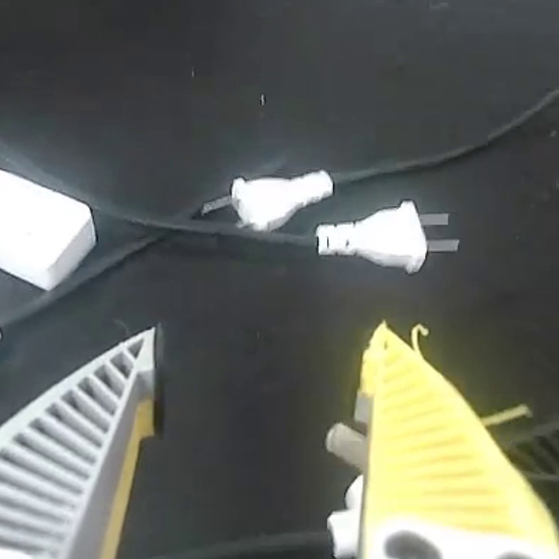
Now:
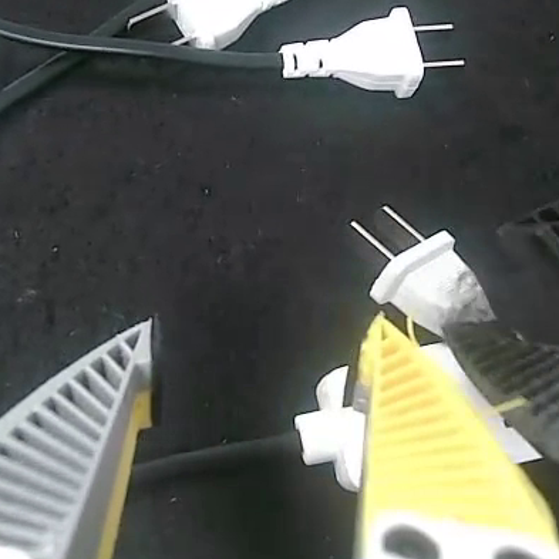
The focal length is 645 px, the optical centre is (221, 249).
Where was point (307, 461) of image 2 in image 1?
[337, 556]
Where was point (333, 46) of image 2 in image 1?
[357, 229]
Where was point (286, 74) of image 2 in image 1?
[320, 251]
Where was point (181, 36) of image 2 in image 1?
[241, 221]
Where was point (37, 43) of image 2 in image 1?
[135, 221]
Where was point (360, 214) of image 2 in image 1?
hidden
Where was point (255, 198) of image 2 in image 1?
[294, 344]
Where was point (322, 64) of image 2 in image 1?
[348, 244]
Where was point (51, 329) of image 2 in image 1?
hidden
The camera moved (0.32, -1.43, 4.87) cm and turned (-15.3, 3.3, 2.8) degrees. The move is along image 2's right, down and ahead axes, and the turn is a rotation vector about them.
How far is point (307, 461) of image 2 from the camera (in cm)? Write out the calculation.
Same point in image 1: (337, 556)
Lens distortion: small
Corrected for the turn = (337, 556) rotated by (15.3, -3.3, -2.8) degrees = (300, 358)
Disparity in y = 358 - 461 = -103 px
Pixels from centre = 358 - 249 = 109 px
Depth = (focal length * move down - pixels from centre * move ahead) / disparity = (645 * (-1.43) - 109 * 4.87) / (-103) = (-922.35 - 530.83) / (-103) = -1453.18 / (-103) = 14.1 cm
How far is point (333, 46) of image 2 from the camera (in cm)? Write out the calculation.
Same point in image 1: (357, 229)
Lens distortion: small
Corrected for the turn = (357, 229) rotated by (15.3, -3.3, -2.8) degrees = (318, 46)
Disparity in x = 318 - 333 = -15 px
Pixels from centre = 318 - 221 = 97 px
Depth = (focal length * move right - pixels from centre * move ahead) / disparity = (645 * 0.32 - 97 * 4.87) / (-15) = (206.4 - 472.39) / (-15) = -265.99 / (-15) = 17.7 cm
